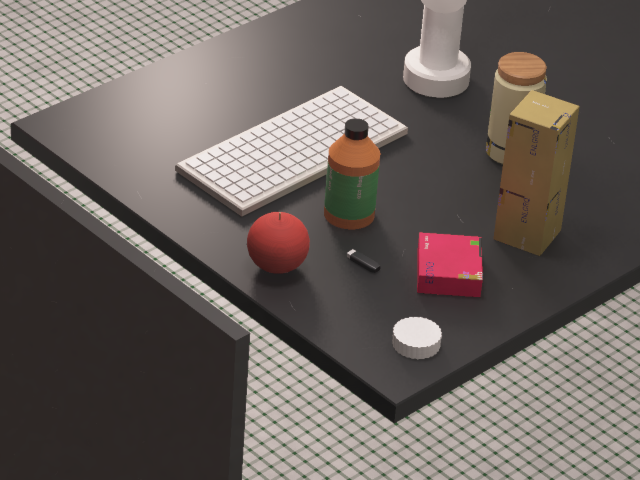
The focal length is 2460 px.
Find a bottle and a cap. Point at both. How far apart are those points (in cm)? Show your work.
Bottle: pixel (352, 178), depth: about 308.3 cm
Cap: pixel (416, 338), depth: about 293.2 cm
Difference in the image plane: about 20.8 cm
Depth difference = 308.3 - 293.2 = 15.1 cm
Distance = sqrt(difference in the image plane^2 + depth difference^2) = sqrt(20.8^2 + 15.1^2) = 25.7 cm
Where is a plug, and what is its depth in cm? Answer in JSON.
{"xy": [363, 261], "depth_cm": 306.3}
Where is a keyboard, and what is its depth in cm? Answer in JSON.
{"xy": [283, 151], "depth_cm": 323.2}
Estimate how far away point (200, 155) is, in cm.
321.2
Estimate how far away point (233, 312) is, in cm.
431.4
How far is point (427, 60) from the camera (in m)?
3.377
